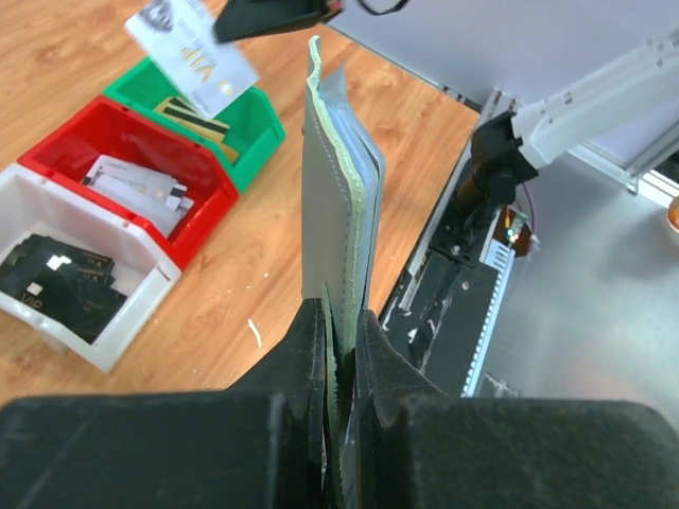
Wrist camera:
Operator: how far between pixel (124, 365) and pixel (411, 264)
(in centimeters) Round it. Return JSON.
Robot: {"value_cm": 35}
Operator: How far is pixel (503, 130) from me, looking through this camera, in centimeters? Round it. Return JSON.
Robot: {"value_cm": 54}
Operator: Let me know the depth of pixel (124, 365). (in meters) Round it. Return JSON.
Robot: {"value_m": 0.44}
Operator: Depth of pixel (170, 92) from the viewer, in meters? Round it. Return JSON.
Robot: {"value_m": 0.61}
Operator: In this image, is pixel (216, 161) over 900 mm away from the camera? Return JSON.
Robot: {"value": false}
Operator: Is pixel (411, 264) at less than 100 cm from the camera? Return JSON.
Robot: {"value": true}
